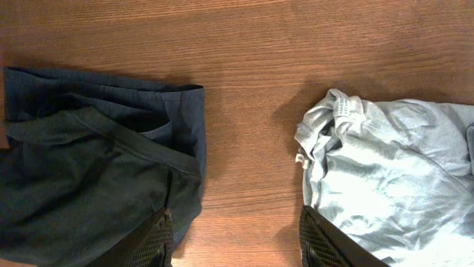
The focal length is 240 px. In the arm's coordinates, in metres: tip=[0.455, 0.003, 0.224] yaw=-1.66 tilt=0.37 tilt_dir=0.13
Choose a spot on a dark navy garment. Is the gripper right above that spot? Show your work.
Dark navy garment: pixel (81, 170)
Where the gripper would land: (251, 143)
Gap right in the image ~ -0.192 m
Gap up in the image ~ -0.027 m
Image right, in the arm's axes = (cos(yaw), sin(yaw)) = (cos(-1.66), sin(-1.66)) = (-0.089, -0.996)
Image up, in the arm's axes = (-sin(yaw), cos(yaw)) = (0.996, -0.089)
Move = gap right * image right + gap up * image up = -0.192 * (-0.089, -0.996) + (-0.027) * (0.996, -0.089) = (-0.010, 0.194) m
New position = tip + move = (0.455, 0.003) + (-0.010, 0.194) = (0.445, 0.197) m
Length of the move = sqrt((-0.010)**2 + 0.194**2) = 0.194 m
Lined up (within 0.02 m)? 0.194 >= 0.02, so no
